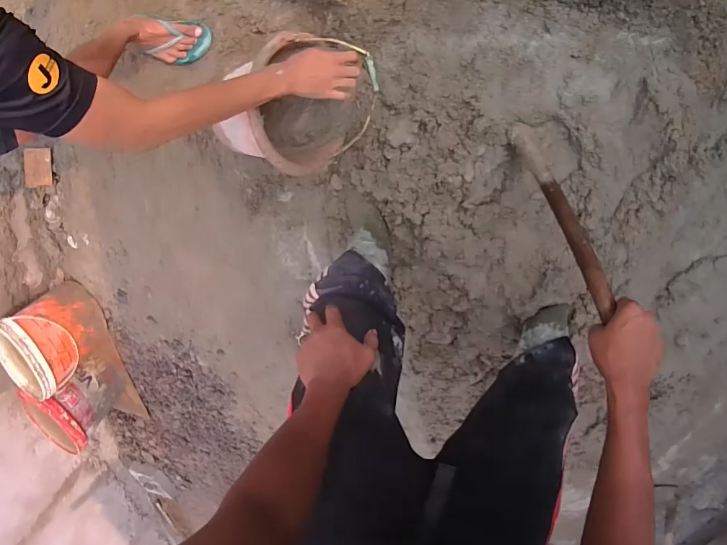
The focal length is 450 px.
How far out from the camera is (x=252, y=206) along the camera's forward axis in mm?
1008

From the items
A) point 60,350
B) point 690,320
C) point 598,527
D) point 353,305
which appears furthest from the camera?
point 60,350

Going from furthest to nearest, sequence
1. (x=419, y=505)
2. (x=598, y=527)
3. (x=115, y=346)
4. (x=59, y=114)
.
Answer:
(x=115, y=346), (x=419, y=505), (x=59, y=114), (x=598, y=527)

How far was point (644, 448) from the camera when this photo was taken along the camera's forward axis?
1.187 ft

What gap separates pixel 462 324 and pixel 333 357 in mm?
514

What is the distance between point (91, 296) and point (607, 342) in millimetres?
1474

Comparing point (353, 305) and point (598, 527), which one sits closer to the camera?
point (598, 527)

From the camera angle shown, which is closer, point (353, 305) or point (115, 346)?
point (353, 305)

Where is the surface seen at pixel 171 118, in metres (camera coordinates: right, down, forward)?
(-0.259, -0.212, 0.540)

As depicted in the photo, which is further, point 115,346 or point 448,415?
point 115,346

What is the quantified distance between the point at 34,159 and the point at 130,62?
0.504m

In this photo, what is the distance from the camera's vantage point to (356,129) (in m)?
0.880

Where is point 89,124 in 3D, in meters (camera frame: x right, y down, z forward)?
(-0.337, -0.186, 0.453)

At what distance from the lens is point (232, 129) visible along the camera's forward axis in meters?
0.785

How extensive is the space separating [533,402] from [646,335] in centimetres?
29.0

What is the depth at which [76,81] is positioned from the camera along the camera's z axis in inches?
15.97

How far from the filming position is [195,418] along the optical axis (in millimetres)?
1538

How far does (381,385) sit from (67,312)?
1.114 meters

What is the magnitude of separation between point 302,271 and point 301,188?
211mm

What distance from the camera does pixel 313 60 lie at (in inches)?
25.65

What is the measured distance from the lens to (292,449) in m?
0.411

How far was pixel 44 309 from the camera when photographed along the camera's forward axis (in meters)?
1.144

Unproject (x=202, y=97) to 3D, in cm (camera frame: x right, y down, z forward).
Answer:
(-22.4, -24.8, 56.5)
